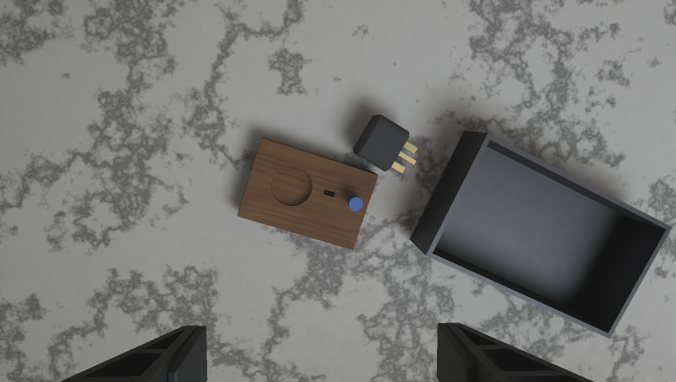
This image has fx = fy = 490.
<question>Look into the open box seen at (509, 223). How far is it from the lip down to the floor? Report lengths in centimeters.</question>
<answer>Roughly 5cm</answer>
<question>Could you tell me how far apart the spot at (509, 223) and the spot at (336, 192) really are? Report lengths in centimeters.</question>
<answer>Roughly 18cm</answer>
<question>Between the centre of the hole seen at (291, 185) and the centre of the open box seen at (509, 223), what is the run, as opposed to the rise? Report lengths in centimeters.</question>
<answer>Roughly 24cm</answer>
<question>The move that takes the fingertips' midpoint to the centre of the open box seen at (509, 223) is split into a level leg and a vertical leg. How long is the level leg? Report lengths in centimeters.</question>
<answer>Roughly 23cm</answer>
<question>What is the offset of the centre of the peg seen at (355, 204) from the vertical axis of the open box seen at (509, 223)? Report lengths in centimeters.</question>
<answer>Roughly 18cm</answer>
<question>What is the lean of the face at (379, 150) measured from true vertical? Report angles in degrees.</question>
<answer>Roughly 90°</answer>
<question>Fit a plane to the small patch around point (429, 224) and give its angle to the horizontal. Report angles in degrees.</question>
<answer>Roughly 90°</answer>
